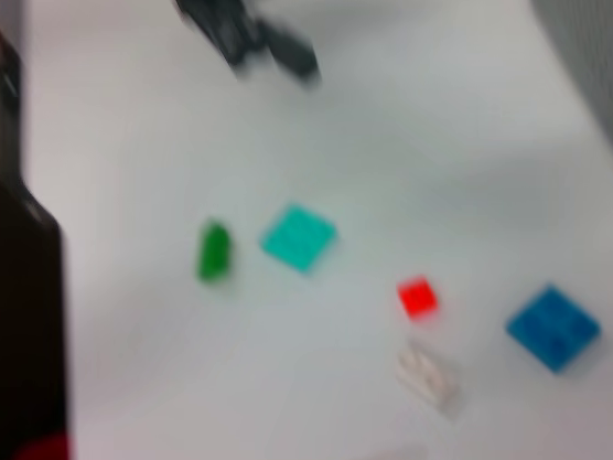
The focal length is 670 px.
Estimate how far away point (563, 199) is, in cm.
35.5
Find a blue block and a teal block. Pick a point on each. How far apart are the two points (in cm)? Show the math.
Blue block: at (554, 328), depth ≈ 31.2 cm
Teal block: at (300, 238), depth ≈ 35.9 cm
Offset in the image plane ≈ 12.7 cm
Depth offset = 35.9 - 31.2 = 4.7 cm
Straight-line distance = √(offset in the image plane² + depth offset²) = √(12.7² + 4.7²) = 13.5 cm
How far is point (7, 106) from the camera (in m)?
1.443
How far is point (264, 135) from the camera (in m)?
0.408
